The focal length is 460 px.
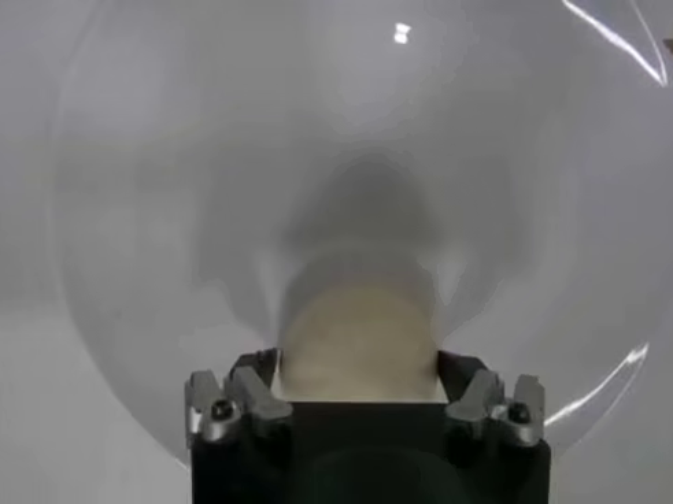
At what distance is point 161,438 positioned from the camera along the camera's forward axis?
0.24 meters

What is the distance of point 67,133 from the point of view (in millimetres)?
219

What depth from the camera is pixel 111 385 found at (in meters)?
0.23

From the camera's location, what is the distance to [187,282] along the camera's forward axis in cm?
23.6

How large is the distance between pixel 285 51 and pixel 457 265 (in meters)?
0.14

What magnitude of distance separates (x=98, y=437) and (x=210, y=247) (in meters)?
0.12

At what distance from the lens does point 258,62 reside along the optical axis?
23.4cm

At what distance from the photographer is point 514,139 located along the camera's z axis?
0.798 feet

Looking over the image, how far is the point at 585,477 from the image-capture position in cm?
25.4

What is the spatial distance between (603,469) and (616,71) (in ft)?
0.71

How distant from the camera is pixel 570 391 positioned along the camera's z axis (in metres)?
0.24

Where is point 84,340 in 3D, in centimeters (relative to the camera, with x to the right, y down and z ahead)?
(-13.0, 4.6, 23.2)

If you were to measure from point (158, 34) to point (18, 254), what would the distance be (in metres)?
0.14

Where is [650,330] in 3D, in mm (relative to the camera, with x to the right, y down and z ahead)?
(170, 43, 245)

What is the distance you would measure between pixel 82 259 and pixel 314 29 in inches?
6.51

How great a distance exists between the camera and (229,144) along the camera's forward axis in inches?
9.30

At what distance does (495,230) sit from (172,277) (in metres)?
0.17

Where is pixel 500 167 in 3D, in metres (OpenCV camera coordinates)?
(0.088, -0.045, 0.244)
